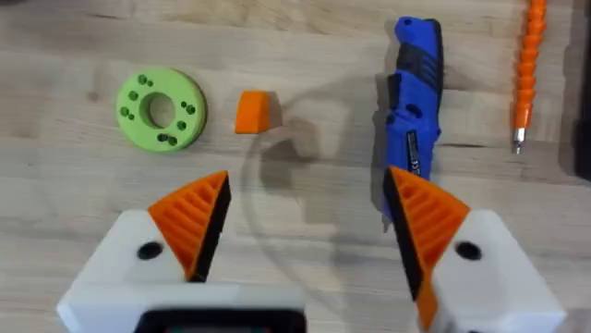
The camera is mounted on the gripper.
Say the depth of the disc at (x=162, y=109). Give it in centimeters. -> 36.6 centimeters
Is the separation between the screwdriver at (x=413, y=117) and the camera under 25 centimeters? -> No
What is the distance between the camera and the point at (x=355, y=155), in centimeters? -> 37.0 centimeters
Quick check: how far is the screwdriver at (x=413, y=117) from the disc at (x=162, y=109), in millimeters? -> 261 millimeters
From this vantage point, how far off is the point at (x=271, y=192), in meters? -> 0.377 meters
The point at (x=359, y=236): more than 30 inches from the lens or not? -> No
